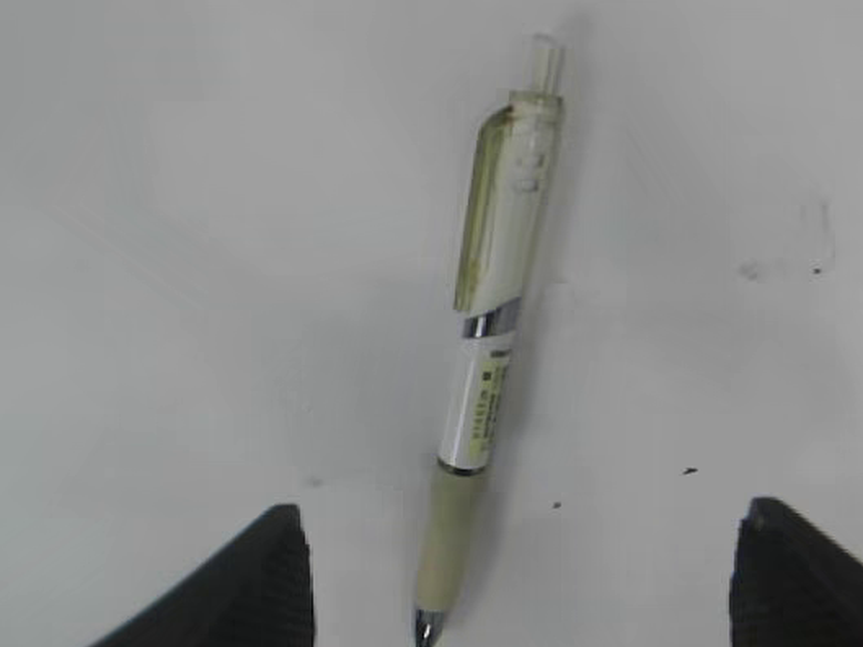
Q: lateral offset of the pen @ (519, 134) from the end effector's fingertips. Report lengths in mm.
2 millimetres right
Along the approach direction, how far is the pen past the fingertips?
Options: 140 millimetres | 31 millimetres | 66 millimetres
66 millimetres
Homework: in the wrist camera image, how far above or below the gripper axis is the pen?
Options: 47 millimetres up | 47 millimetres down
47 millimetres up
